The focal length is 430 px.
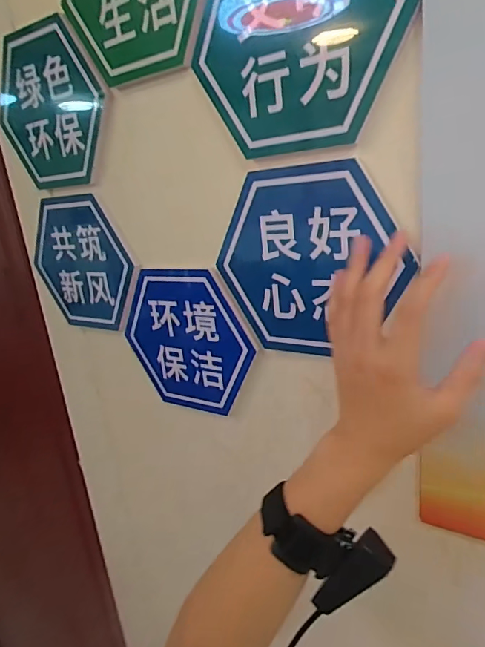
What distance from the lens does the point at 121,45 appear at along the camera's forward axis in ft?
1.474

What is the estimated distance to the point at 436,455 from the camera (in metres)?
0.391

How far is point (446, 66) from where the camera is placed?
307 millimetres

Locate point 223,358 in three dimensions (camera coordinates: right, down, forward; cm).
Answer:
(-2.2, 4.0, 49.7)

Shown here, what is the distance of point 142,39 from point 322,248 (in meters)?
0.277

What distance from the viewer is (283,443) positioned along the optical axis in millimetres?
517

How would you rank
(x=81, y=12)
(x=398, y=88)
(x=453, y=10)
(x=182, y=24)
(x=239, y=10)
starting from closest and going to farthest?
(x=453, y=10)
(x=398, y=88)
(x=239, y=10)
(x=182, y=24)
(x=81, y=12)

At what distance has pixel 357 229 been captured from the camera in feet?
1.232

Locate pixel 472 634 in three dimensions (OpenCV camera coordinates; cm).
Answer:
(23.3, 31.6, 44.2)

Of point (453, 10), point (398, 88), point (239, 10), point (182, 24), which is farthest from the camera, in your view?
point (182, 24)

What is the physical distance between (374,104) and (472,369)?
214 millimetres

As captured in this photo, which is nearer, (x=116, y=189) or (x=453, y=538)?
(x=453, y=538)

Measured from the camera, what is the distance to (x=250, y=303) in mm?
452

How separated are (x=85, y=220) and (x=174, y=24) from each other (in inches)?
9.78

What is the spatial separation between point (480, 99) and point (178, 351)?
38.6 cm

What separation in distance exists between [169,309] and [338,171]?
0.257 meters

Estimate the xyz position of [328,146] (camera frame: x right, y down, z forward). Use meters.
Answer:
(0.073, -0.149, 0.366)

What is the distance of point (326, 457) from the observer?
33.2cm

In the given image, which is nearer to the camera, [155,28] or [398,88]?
[398,88]

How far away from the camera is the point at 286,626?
0.350 m

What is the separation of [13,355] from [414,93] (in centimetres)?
55.4

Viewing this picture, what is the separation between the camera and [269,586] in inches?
13.24
